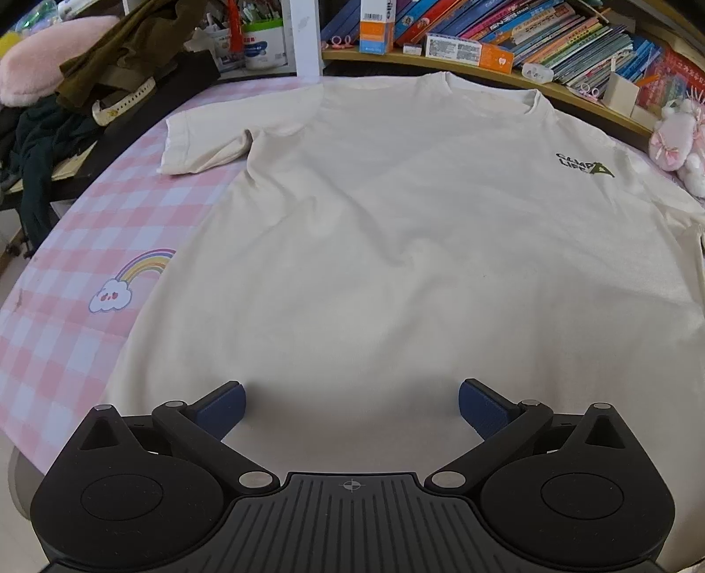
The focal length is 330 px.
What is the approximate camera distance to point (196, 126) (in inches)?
13.18

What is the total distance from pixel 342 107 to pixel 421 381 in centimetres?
33.7

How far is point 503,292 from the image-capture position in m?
0.184

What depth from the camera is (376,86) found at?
0.398m

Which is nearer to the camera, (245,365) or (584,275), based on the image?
(245,365)

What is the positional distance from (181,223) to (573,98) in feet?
1.964

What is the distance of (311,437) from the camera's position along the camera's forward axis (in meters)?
0.138

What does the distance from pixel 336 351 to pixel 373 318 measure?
0.027m

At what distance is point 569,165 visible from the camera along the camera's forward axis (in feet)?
0.948

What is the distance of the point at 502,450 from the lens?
7.0 centimetres

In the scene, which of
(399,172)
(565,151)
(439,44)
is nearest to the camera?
(399,172)

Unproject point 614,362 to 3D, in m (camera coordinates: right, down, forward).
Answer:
(0.160, 0.035, 0.155)

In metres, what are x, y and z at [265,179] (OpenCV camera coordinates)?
(-0.072, -0.103, 0.252)

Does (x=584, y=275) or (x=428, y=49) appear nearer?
(x=584, y=275)

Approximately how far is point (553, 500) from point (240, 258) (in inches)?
7.86

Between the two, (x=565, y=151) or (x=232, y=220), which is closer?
(x=232, y=220)

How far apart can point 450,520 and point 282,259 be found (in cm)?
17.5

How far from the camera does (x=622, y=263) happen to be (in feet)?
0.666

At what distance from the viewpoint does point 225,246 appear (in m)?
0.206

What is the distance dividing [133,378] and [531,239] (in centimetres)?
27.3

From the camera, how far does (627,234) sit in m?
0.226

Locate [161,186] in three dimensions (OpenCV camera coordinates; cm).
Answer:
(-18.4, -11.4, 26.5)

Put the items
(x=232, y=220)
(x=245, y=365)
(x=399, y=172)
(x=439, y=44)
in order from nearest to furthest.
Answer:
(x=245, y=365) < (x=232, y=220) < (x=399, y=172) < (x=439, y=44)
